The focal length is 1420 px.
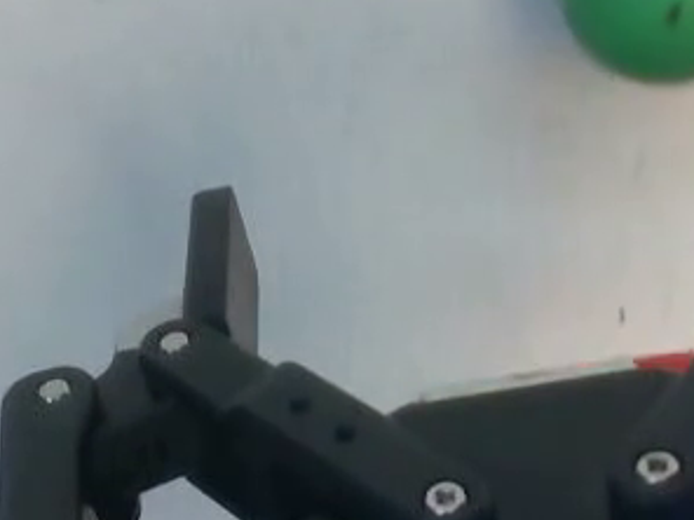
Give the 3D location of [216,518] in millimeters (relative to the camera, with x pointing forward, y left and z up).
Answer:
(412, 38, -76)

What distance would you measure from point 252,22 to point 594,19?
0.079m

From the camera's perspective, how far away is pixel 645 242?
0.339 meters

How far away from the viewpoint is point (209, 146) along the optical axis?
0.332 m

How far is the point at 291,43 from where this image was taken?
1.030ft

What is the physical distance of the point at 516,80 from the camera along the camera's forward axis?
1.035ft

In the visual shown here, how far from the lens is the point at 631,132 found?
321 millimetres

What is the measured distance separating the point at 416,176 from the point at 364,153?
13 millimetres

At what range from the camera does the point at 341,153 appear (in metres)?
0.330

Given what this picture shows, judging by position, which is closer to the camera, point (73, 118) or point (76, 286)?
point (73, 118)

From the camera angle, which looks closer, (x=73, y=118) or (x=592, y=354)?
(x=73, y=118)

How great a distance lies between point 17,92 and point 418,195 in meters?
0.095

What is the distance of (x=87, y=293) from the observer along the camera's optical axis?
363 mm

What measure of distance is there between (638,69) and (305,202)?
97 millimetres

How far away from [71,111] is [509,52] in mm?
100

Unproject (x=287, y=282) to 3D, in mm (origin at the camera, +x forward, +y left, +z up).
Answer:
(355, 15, -6)

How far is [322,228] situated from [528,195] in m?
0.050

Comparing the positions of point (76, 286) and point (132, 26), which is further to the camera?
point (76, 286)

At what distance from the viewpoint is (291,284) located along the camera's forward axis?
1.166 ft

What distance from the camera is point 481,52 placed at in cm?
31.2

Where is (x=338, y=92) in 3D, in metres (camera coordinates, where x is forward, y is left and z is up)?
(0.320, 0.002, 0.037)
